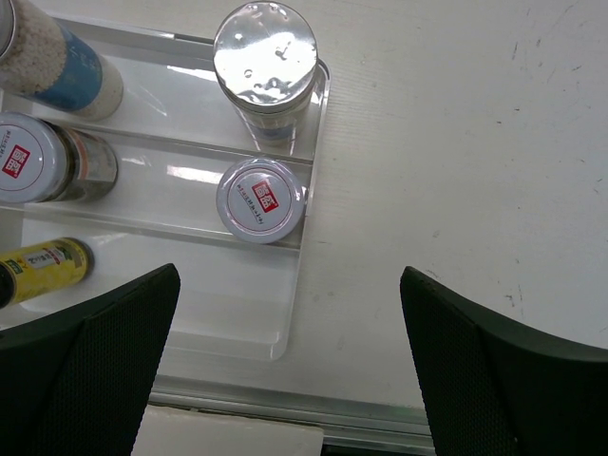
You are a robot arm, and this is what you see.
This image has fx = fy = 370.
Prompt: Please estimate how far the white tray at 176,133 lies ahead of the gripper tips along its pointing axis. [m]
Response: The gripper's remaining advance to be level with the white tray at 176,133 is 0.208 meters.

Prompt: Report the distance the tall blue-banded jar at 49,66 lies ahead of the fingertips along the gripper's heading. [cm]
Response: The fingertips would draw even with the tall blue-banded jar at 49,66 after a forward move of 15.0 centimeters.

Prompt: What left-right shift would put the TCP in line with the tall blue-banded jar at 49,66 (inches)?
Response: Lining my fingers up with the tall blue-banded jar at 49,66 takes a sideways move of 6.2 inches left.

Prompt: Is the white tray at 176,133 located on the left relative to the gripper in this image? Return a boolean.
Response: true

